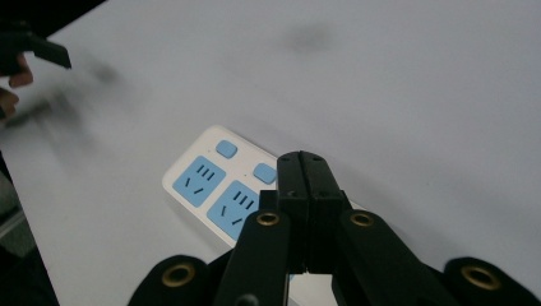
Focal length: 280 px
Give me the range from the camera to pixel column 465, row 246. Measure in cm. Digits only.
17.4
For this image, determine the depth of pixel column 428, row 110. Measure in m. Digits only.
0.230
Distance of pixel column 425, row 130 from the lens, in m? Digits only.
0.221
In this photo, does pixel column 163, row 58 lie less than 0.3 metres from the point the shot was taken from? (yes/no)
No
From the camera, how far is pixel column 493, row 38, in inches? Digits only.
9.8
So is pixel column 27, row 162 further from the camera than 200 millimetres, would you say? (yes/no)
Yes
